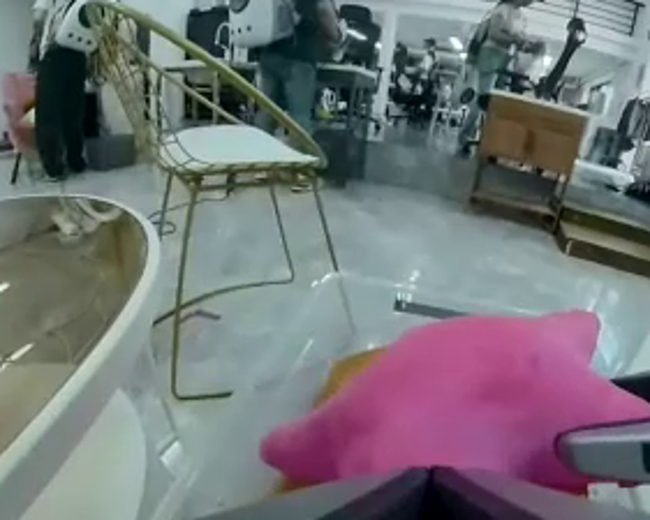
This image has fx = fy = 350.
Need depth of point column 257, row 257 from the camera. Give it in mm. 1392 mm
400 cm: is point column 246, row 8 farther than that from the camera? No
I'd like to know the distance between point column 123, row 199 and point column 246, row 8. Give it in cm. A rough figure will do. 128 cm
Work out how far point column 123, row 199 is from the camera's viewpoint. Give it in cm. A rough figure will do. 205 cm
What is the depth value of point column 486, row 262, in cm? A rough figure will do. 144 cm
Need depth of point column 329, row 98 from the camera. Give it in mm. 2413 mm
